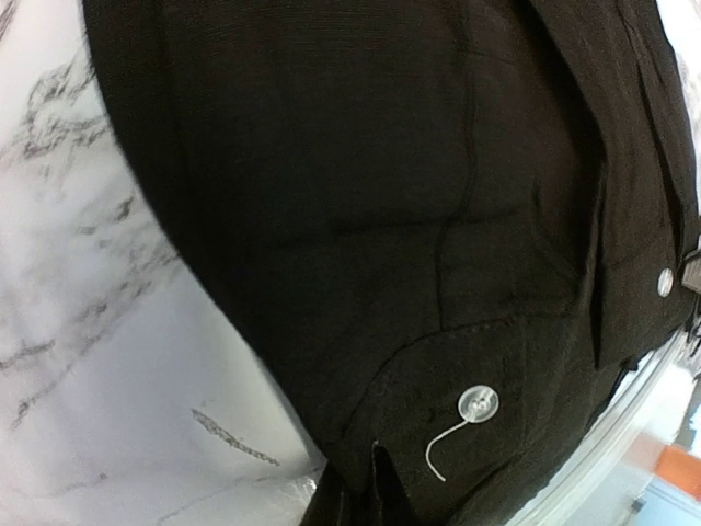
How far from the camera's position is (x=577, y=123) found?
0.110 meters

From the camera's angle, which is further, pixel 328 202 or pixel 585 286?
pixel 585 286

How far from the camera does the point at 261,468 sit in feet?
0.272

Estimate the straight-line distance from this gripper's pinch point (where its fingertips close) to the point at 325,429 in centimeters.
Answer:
1.7

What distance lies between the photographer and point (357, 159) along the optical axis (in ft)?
0.251

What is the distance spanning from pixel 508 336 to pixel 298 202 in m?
0.079

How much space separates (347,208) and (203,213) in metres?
0.030

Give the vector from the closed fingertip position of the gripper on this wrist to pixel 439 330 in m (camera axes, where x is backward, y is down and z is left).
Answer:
(-0.007, -0.037, -0.022)

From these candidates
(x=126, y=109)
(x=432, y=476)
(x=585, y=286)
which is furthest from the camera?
(x=585, y=286)

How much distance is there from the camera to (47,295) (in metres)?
0.054

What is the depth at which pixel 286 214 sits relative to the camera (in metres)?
0.073

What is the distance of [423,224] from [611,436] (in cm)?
26.9

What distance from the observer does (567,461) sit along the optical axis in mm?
186

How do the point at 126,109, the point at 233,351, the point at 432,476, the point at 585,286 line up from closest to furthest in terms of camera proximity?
1. the point at 126,109
2. the point at 233,351
3. the point at 432,476
4. the point at 585,286

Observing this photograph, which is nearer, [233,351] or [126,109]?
[126,109]

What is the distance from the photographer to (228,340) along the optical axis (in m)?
0.073

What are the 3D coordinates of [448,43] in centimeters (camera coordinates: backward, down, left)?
(-7.9, -5.7, -2.3)

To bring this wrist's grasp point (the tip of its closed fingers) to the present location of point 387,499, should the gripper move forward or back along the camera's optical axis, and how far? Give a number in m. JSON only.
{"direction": "back", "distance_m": 0.028}

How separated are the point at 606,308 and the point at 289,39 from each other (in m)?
0.157

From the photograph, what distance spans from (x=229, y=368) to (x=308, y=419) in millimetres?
24

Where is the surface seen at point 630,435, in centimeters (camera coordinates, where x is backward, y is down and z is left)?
(-25.9, 15.6, -25.8)

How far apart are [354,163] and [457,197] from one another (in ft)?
0.102

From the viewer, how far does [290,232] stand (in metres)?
0.074

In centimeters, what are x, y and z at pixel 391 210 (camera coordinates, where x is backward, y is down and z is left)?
(-8.4, -1.4, -0.8)

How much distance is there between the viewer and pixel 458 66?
0.082m

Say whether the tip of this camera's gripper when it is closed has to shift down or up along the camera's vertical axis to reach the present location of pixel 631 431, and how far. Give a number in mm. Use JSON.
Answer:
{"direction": "down", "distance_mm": 96}

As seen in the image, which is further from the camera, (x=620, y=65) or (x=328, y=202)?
(x=620, y=65)
